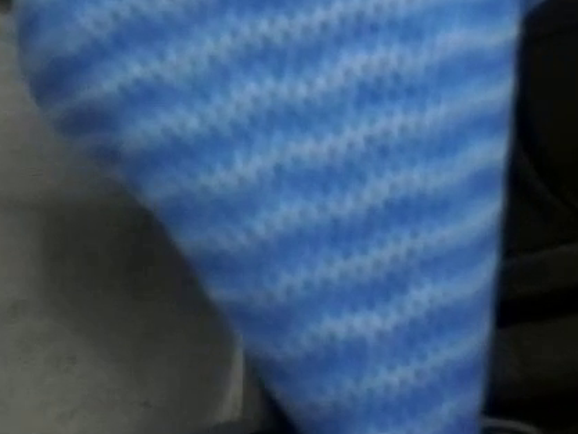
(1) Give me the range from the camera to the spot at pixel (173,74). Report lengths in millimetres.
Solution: 112 mm.
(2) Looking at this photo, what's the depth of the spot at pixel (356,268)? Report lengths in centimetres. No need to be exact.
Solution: Close to 11 cm.
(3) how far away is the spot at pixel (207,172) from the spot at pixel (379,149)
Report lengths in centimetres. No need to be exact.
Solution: It comes to 2 cm.
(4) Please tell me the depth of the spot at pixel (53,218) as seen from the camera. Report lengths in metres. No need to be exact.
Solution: About 0.20 m.
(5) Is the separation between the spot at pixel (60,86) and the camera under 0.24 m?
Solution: Yes.
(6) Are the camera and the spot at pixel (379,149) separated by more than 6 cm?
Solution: Yes.
